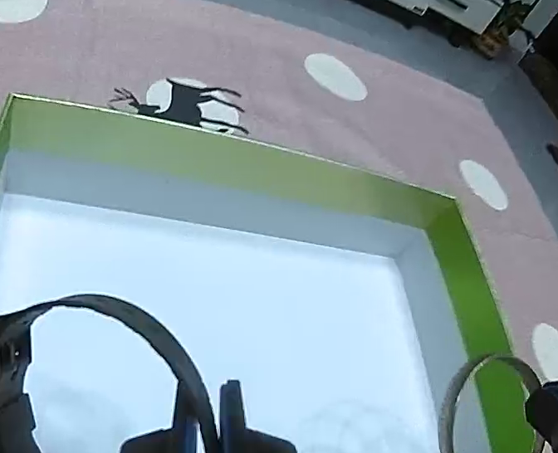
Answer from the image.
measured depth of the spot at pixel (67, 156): 241 mm
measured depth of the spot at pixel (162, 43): 408 mm
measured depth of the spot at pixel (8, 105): 199 mm
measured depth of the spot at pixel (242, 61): 444 mm
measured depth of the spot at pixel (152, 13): 430 mm
